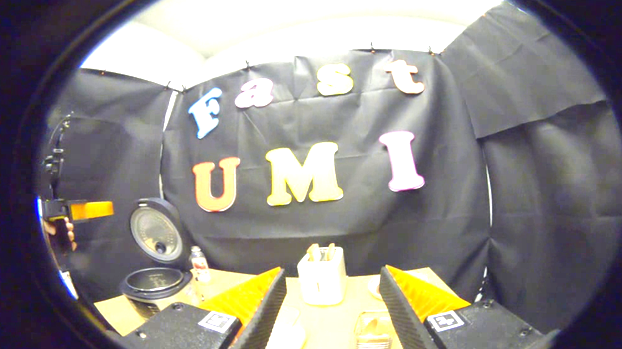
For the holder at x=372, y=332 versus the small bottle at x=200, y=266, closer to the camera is the holder.
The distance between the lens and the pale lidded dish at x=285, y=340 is 0.301 m.
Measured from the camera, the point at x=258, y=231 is 0.906 m away.
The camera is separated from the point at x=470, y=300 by 0.619 m.
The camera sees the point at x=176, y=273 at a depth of 0.422 m.
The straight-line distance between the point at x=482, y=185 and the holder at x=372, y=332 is 0.936 m.
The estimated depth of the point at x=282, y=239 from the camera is 0.881 m.
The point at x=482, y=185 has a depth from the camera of 0.731 m.
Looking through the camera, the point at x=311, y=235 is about 0.867 m away.
